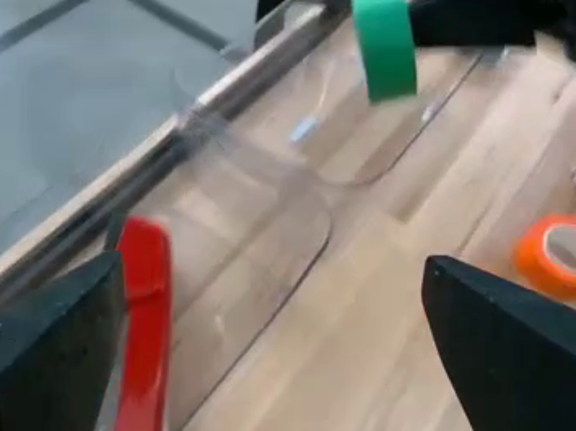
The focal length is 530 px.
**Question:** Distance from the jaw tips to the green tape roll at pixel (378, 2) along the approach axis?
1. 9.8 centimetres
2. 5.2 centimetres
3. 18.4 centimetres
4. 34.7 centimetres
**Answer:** 3

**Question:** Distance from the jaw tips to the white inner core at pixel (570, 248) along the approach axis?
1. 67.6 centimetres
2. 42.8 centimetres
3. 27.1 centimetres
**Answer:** 3

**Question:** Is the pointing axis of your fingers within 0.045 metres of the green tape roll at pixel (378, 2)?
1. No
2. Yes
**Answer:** 1

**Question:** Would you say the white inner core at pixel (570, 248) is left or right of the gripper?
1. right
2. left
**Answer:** 1

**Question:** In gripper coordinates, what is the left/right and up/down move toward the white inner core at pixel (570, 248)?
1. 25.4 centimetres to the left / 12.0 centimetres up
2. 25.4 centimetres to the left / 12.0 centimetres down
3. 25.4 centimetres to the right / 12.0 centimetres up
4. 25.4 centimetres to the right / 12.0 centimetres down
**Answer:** 4

